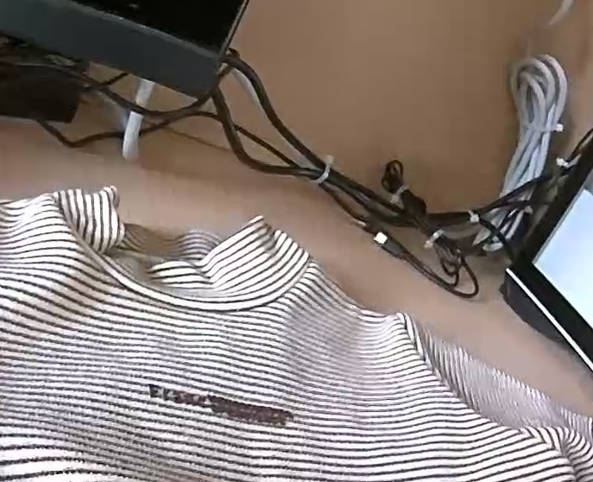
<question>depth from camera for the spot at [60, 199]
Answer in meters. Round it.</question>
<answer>0.24</answer>
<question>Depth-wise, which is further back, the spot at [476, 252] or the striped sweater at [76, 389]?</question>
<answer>spot at [476, 252]</answer>
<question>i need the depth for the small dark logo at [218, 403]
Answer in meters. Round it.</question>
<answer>0.21</answer>
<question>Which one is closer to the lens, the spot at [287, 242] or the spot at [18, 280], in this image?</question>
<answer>spot at [18, 280]</answer>
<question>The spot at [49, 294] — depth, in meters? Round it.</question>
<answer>0.21</answer>
